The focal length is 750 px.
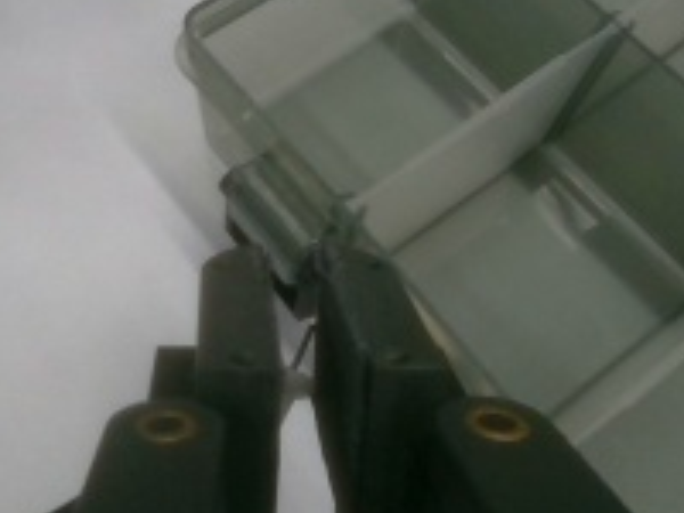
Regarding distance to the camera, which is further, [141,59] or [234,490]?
[141,59]

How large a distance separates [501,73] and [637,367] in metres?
0.072

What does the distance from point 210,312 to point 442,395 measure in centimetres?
2.7

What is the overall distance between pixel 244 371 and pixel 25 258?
4.25 inches

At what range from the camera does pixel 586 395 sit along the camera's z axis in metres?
0.158

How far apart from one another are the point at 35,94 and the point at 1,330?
0.061m

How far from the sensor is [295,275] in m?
0.136

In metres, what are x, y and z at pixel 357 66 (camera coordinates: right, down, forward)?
(0.003, -0.046, 0.184)

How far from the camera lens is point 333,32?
17.4 cm

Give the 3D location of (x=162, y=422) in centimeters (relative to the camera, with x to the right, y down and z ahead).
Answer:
(-1.7, 1.6, 6.9)

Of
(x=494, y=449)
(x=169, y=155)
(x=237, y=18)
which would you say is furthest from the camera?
(x=169, y=155)

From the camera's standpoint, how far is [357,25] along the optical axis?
180mm

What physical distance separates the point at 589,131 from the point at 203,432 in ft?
0.416

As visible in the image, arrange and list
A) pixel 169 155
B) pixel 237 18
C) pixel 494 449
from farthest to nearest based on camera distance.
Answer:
pixel 169 155, pixel 237 18, pixel 494 449

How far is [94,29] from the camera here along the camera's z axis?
184 mm

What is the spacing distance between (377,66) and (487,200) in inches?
1.66

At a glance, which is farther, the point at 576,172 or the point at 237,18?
the point at 576,172

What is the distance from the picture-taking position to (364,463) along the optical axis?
0.076 meters

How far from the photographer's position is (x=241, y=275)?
92 millimetres

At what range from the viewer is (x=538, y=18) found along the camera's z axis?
0.523 feet

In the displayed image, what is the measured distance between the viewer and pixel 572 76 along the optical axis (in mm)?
150

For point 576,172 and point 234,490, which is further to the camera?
point 576,172

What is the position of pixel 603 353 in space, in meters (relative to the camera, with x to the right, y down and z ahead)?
(0.053, 0.020, 0.165)
